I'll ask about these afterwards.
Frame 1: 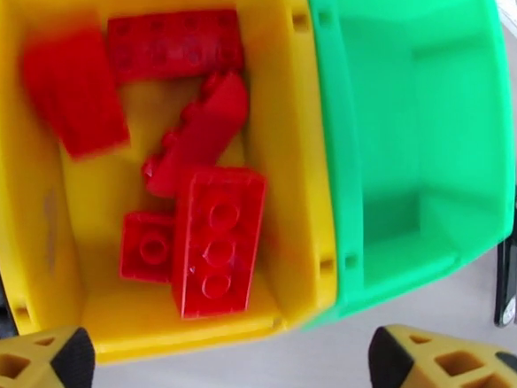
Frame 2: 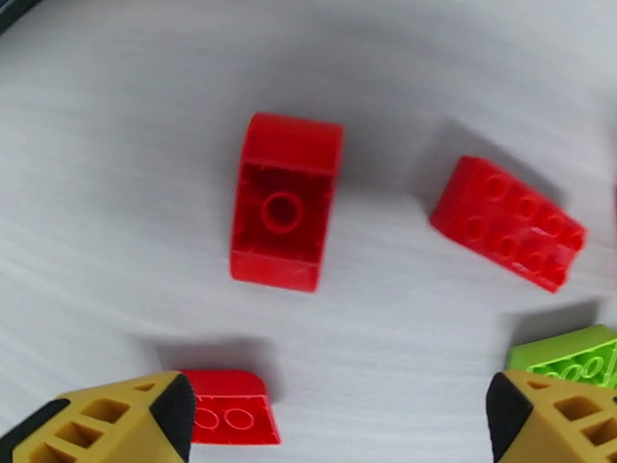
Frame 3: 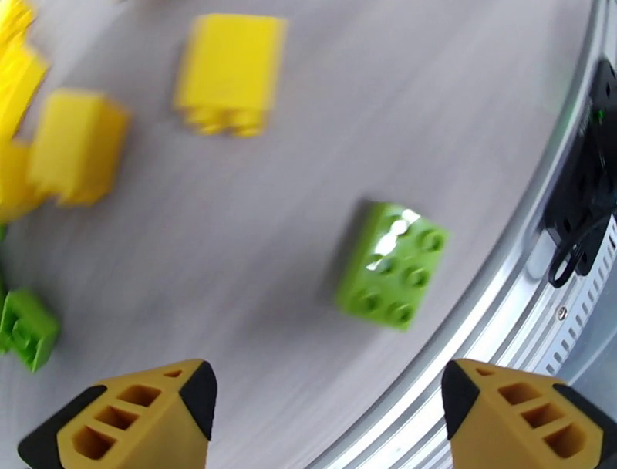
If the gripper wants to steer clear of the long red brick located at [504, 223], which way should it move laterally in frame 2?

left

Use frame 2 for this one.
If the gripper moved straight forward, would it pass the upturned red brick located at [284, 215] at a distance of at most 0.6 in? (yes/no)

no

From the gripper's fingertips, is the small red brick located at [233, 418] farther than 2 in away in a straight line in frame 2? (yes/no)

yes

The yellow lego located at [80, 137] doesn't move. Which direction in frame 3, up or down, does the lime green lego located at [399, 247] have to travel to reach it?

up

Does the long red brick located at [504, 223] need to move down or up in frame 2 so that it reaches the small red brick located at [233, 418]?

down

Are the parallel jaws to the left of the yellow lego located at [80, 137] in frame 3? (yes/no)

no

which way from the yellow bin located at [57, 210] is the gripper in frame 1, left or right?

right

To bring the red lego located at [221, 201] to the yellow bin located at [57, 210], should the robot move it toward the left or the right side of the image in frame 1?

left

